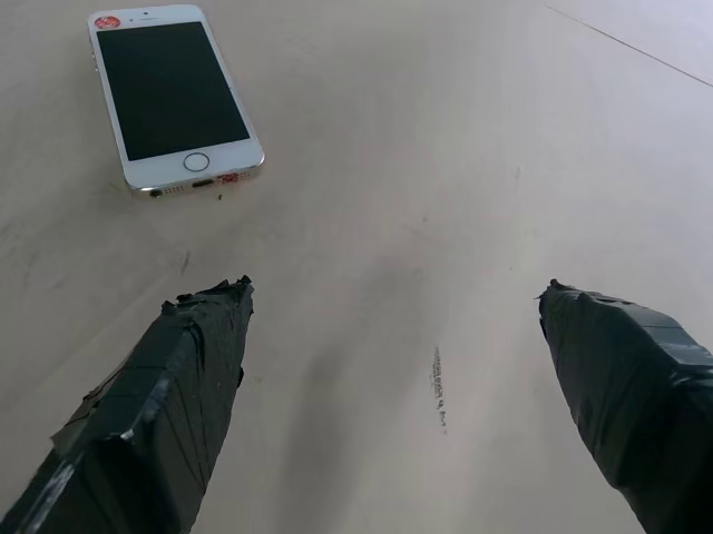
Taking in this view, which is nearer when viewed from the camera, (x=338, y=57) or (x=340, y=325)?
(x=340, y=325)

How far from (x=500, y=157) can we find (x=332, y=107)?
0.080 m

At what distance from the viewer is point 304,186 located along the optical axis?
0.178 m

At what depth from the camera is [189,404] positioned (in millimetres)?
67

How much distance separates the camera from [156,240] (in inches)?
6.20

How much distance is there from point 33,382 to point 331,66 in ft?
0.589

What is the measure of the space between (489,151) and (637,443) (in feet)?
0.515

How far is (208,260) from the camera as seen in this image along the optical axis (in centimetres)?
15.6

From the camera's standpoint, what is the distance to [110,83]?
0.190 metres

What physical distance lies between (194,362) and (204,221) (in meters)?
0.104

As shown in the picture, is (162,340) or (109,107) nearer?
(162,340)

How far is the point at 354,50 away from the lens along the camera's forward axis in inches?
8.81

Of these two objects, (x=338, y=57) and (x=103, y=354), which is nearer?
(x=103, y=354)

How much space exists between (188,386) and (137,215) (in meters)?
0.116

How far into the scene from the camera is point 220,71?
0.203 metres

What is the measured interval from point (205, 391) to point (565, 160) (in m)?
0.192

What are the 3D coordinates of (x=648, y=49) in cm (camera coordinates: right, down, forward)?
(18.1, -13.2, 26.4)

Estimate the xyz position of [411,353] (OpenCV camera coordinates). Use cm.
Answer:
(2.0, 2.9, 14.6)

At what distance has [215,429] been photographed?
0.258ft

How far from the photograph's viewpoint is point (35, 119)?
0.595 feet

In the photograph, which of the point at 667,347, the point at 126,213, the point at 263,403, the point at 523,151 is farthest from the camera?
the point at 523,151

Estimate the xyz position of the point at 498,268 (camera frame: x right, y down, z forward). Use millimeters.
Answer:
(56, 1, 168)

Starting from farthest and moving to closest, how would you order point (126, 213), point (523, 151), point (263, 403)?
1. point (523, 151)
2. point (126, 213)
3. point (263, 403)
